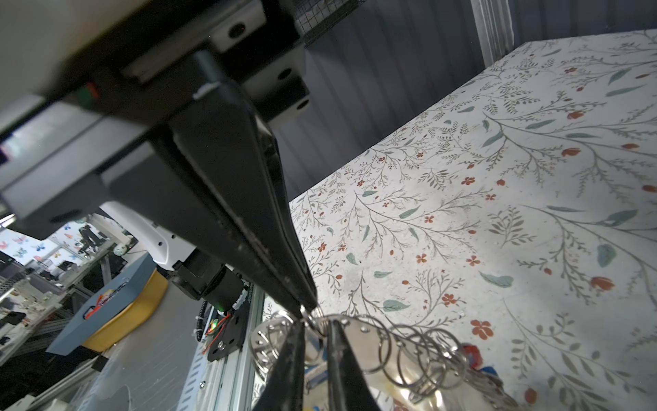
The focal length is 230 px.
Estimate the distance between the camera and the spot at <481, 263>.
(a) 15.2 cm (b) 24.3 cm
-> (b) 24.3 cm
Estimate the distance between the camera and the spot at <446, 82>.
(a) 62.3 cm (b) 41.7 cm
-> (a) 62.3 cm
Estimate the distance between the camera and the spot at <232, 246>.
(a) 10.8 cm (b) 5.4 cm (c) 7.7 cm
-> (c) 7.7 cm
Estimate the distance between the camera and the spot at <323, 61>.
(a) 36.4 cm (b) 137.2 cm (c) 56.6 cm (d) 88.1 cm
-> (c) 56.6 cm
